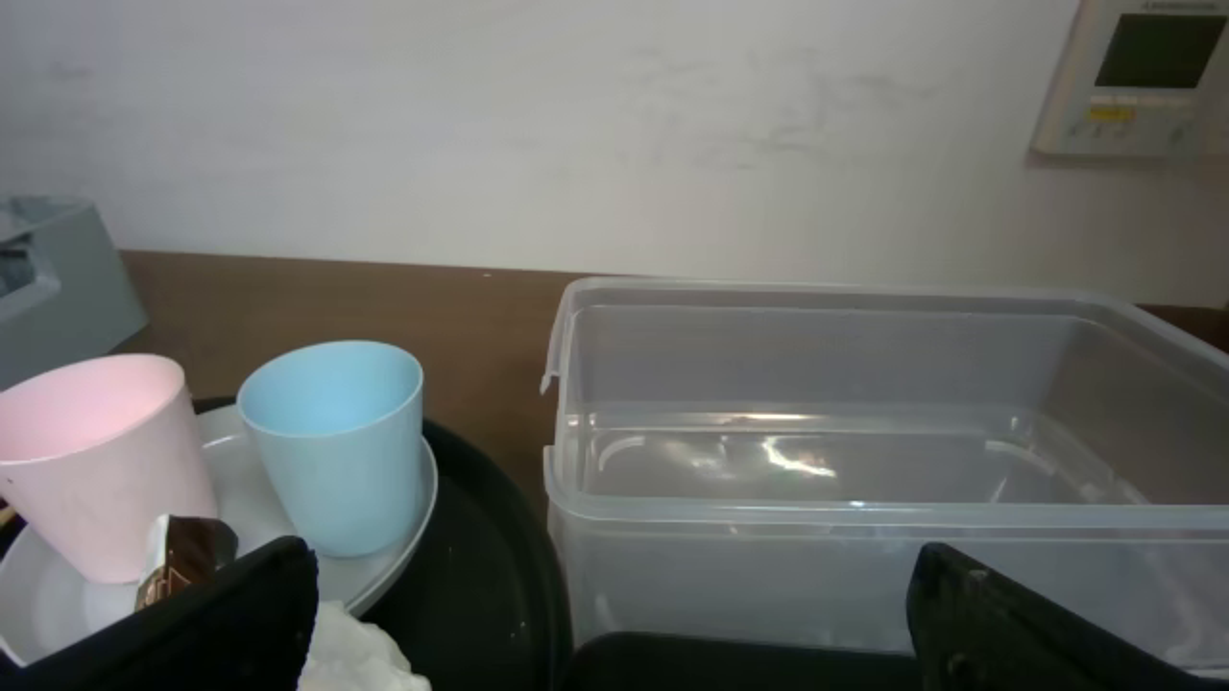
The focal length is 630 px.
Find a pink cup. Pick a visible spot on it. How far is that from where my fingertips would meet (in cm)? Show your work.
Where the fingertips would meet: at (607, 572), depth ≈ 9.5 cm
Pink cup: at (112, 486), depth ≈ 24.4 cm
Forward = object depth - fingertip depth = 24.4 - 9.5 = 14.9 cm
Right of the fingertips ≈ -19.6 cm
Down from the fingertips ≈ 2.2 cm
Straight-line distance = √(forward² + right² + down²) = √(14.9² + (-19.6)² + 2.2²) = 24.7 cm
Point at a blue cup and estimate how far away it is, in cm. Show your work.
Position in the image: (331, 400)
Opposite edges: (330, 342), (330, 555)
Apparent size = 555 - 342 = 213 px
Physical size ≈ 9.9 cm
Depth = focal length · physical size / apparent size = 630 · 9.9 / 213 = 29.3 cm
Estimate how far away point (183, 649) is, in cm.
6.7
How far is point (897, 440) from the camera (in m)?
0.397
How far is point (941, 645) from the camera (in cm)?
8.6
